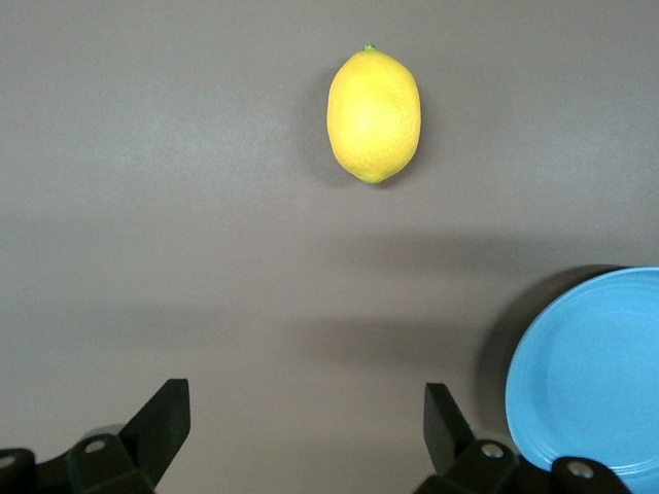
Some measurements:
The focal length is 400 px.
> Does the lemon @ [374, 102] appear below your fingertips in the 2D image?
no
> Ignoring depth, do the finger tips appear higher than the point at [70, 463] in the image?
yes
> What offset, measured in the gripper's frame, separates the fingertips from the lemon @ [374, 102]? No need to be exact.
right by 1 inch / up by 6 inches / forward by 4 inches
